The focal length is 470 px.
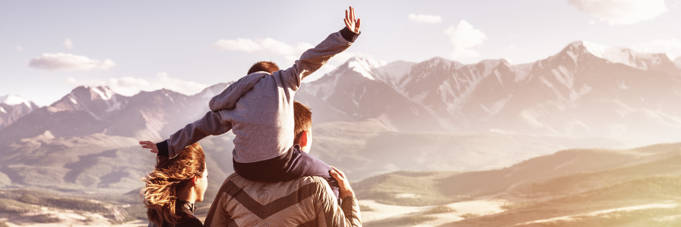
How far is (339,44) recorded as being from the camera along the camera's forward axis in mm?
3783

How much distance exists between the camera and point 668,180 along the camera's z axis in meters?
31.3

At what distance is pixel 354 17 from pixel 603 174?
49.3m

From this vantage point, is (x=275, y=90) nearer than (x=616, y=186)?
Yes

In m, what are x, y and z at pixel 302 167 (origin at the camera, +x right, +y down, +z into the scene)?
(-0.32, 0.46, 4.00)

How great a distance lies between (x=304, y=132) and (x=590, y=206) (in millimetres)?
25904

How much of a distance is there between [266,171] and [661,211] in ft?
68.8

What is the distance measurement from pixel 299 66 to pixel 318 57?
18 centimetres

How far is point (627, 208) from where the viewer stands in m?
22.2

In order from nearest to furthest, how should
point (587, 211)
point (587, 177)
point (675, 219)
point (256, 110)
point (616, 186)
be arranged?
point (256, 110), point (675, 219), point (587, 211), point (616, 186), point (587, 177)

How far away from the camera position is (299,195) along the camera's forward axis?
3999 millimetres

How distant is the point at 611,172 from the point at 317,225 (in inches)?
1999

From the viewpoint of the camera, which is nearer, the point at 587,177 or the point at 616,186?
the point at 616,186

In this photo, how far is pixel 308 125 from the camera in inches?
174

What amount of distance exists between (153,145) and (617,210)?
2293cm

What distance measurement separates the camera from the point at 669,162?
4763cm

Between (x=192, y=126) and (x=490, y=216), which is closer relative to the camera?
(x=192, y=126)

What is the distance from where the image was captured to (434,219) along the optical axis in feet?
101

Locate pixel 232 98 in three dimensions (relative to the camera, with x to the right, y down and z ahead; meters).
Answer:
(-0.91, -0.13, 3.99)

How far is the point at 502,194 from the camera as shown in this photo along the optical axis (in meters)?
48.3

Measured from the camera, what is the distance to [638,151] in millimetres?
73746

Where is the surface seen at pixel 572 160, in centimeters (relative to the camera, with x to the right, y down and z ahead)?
(3873, 785, 7953)

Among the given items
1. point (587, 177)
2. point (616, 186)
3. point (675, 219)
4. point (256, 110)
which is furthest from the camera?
point (587, 177)
